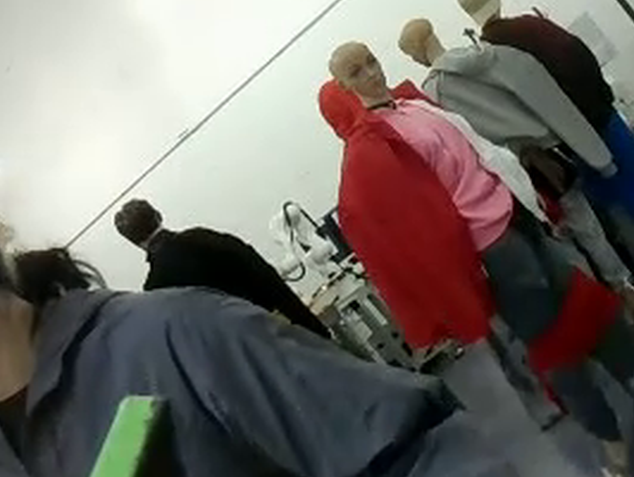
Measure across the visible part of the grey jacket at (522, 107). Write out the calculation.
True span ≈ 79.4 cm
Opposite edges: (447, 53), (605, 167)
Apparent span = √((605 - 447)² + (167 - 53)²) = 195 px
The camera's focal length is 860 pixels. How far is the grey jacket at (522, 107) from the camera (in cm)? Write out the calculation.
Distance from the camera = focal length × true span / apparent span = 860 × 79.4 / 195 = 350.2 cm
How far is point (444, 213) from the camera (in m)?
2.50
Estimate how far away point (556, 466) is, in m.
3.06
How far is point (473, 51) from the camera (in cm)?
338.8
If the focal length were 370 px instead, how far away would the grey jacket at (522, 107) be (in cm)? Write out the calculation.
Distance from the camera = focal length × true span / apparent span = 370 × 79.4 / 195 = 150.7 cm
